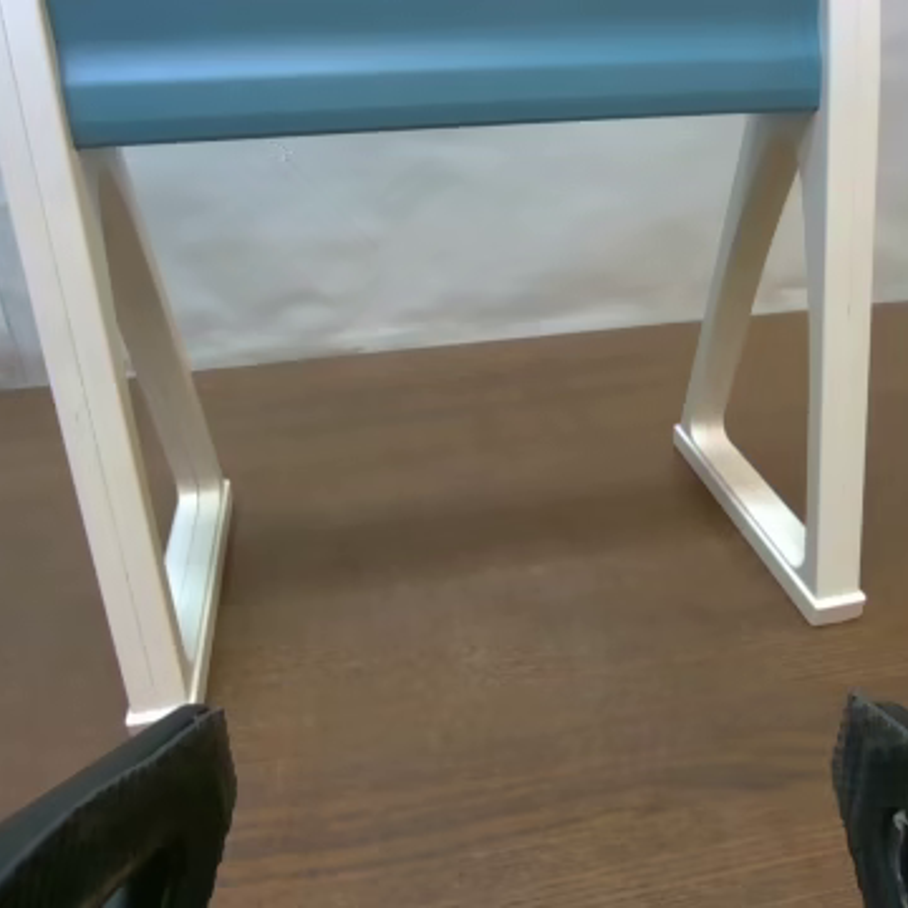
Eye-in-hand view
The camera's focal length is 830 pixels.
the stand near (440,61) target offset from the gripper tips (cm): left by 3.7, then up by 6.1, then forward by 23.9
